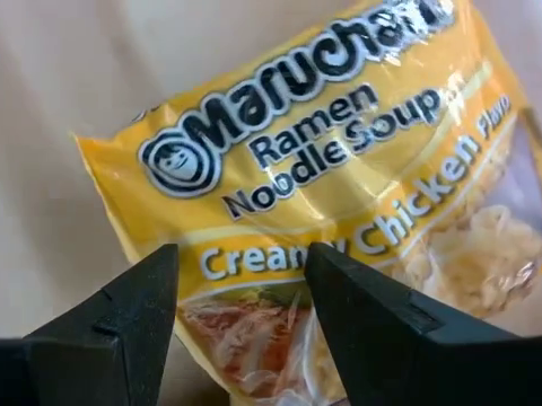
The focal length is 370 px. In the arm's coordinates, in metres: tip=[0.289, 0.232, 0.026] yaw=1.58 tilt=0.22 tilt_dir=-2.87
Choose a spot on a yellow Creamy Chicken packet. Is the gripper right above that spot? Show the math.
Yellow Creamy Chicken packet: at (333, 214)
Going straight down, the gripper lands at: (254, 265)
Error right in the image ≈ 0.022 m
Error up in the image ≈ 0.016 m
Image right, in the arm's axes = (cos(yaw), sin(yaw)) = (cos(1.58), sin(1.58)) = (-0.009, 1.000)
Image up, in the arm's axes = (-sin(yaw), cos(yaw)) = (-1.000, -0.009)
Move = error right × image right + error up × image up = 0.022 × (-0.009, 1.000) + 0.016 × (-1.000, -0.009) = (-0.016, 0.022) m
Goal = tip + move = (0.289, 0.232) + (-0.016, 0.022) = (0.273, 0.254) m
Length of the move = √((-0.016)² + 0.022²) = 0.027 m
Lined up (within 0.02 m)? 0.027 ≥ 0.02, so no
